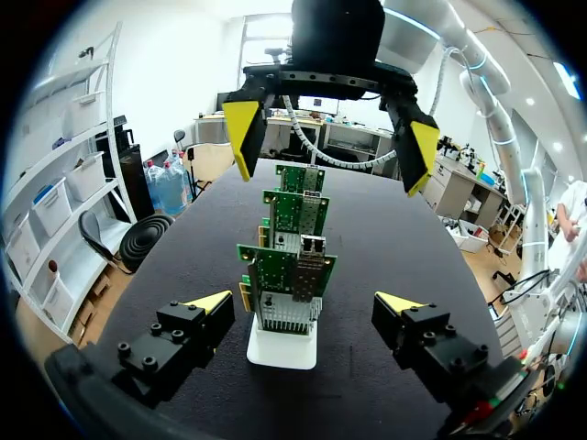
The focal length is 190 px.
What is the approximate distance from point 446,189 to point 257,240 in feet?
6.292

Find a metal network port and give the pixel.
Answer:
(312,246)

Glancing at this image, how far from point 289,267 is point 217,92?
11.521 ft

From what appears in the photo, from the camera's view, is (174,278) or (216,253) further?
(216,253)

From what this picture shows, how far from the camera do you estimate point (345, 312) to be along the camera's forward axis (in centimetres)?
24.3

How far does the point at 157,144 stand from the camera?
1.654 meters

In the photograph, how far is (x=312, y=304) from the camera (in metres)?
0.147

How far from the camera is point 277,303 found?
0.147 metres

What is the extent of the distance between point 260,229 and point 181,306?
142mm

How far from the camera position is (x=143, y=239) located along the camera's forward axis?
0.584m

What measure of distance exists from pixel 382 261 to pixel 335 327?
16.4 centimetres

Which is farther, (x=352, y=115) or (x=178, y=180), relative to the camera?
(x=352, y=115)

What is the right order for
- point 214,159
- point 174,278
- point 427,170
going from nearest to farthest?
point 427,170
point 174,278
point 214,159

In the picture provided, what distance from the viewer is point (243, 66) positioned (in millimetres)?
2246

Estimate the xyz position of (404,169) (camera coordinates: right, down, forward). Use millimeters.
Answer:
(65, -35, 108)

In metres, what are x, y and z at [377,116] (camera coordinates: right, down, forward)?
(1.133, -1.622, 2.435)

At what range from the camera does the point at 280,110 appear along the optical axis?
2456 mm

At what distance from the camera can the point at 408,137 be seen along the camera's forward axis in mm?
98
